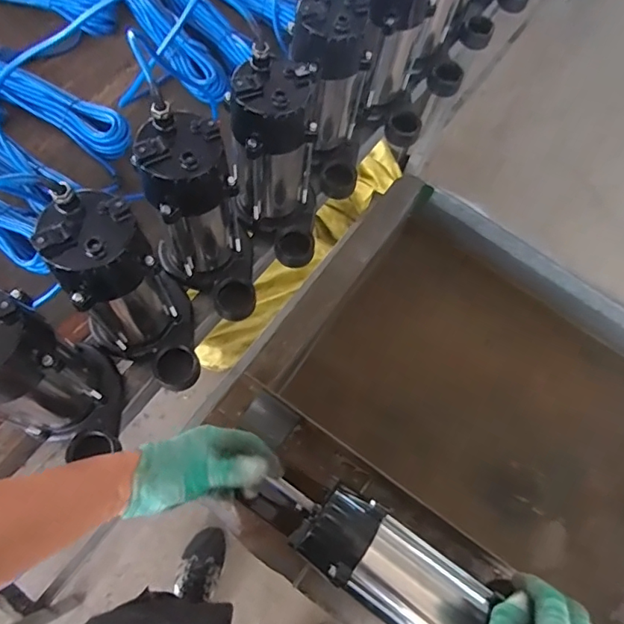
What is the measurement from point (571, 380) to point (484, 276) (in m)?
0.23

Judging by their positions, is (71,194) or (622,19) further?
(622,19)

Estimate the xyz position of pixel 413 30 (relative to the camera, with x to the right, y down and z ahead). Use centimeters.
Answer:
(14.2, -39.2, 69.4)

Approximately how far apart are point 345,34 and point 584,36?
201.0 cm

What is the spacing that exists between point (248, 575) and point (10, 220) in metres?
0.99

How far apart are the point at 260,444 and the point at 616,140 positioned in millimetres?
1872

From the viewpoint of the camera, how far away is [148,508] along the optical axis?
0.47 meters

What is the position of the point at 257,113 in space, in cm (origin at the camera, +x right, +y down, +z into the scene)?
(-5.7, -20.8, 51.9)

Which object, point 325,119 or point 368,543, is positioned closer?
point 368,543

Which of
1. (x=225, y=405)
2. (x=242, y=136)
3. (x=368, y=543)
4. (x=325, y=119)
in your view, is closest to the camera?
(x=368, y=543)

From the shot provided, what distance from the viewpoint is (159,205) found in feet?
1.65

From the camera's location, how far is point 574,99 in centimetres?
191.9

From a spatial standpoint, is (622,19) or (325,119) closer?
(325,119)

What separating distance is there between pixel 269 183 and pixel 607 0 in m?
2.27

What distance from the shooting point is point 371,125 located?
2.674ft

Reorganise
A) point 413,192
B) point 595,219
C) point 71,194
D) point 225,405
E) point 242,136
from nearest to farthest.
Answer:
1. point 71,194
2. point 242,136
3. point 225,405
4. point 413,192
5. point 595,219

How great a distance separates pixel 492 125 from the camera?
1889mm

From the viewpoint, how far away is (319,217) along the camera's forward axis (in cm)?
147.4

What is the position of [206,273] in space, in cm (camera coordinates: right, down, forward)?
(-13.9, -5.0, 65.3)

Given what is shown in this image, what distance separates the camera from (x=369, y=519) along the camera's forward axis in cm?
51.9

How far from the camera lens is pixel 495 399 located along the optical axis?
0.83 meters

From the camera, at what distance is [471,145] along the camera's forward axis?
1854 millimetres

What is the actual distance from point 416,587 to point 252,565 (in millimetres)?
835
